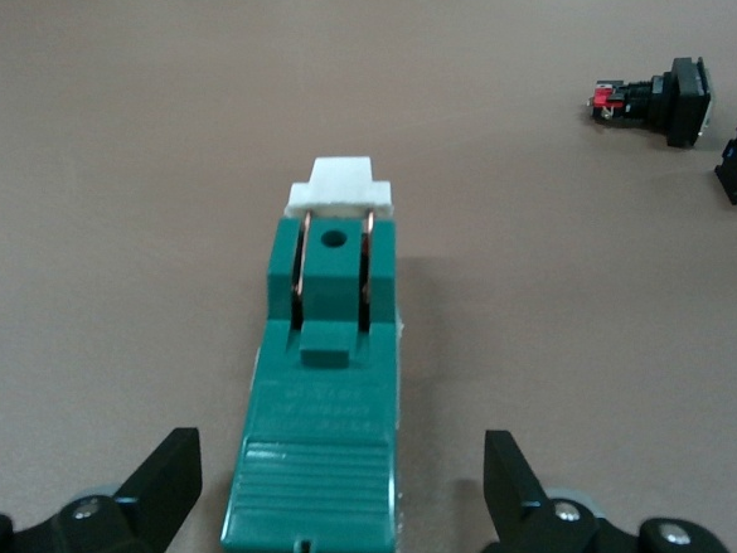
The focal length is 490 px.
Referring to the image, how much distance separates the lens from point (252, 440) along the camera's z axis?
0.435 feet

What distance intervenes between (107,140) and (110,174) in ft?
0.119

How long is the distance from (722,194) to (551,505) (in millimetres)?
226

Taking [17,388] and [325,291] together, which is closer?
[325,291]

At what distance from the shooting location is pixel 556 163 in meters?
0.273

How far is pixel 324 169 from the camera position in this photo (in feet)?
0.615

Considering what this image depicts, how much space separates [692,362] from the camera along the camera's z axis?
0.606 ft

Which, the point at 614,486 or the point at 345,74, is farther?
the point at 345,74

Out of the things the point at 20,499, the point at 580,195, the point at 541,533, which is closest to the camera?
the point at 541,533

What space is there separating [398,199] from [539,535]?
0.591 ft

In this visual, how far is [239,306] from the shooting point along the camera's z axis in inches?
8.02

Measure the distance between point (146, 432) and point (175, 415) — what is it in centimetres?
1.0

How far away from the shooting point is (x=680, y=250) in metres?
0.226

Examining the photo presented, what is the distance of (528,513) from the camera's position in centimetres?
11.4

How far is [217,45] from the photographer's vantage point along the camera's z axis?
379 millimetres

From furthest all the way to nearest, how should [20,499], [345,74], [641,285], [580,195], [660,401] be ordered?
[345,74] > [580,195] > [641,285] > [660,401] > [20,499]

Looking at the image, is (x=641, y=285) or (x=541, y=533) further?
(x=641, y=285)

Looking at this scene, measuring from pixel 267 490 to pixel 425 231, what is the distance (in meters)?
0.145

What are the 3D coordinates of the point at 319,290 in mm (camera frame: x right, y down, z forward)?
(-15, 4, 153)

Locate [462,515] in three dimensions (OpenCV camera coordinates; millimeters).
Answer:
(29, 73, 148)

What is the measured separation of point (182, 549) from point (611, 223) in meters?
0.225

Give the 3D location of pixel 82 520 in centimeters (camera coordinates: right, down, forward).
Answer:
(-6.0, 5.1, 10.2)

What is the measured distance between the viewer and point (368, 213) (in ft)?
0.567
